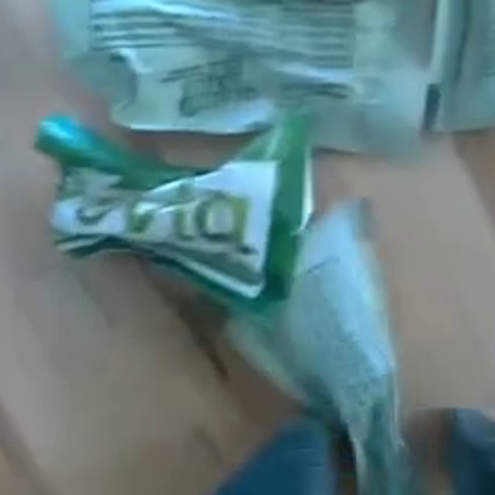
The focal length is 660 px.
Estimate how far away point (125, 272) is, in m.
0.11
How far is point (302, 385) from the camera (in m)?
0.11
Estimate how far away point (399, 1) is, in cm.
10.3
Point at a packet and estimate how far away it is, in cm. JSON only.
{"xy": [214, 220], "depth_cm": 9.6}
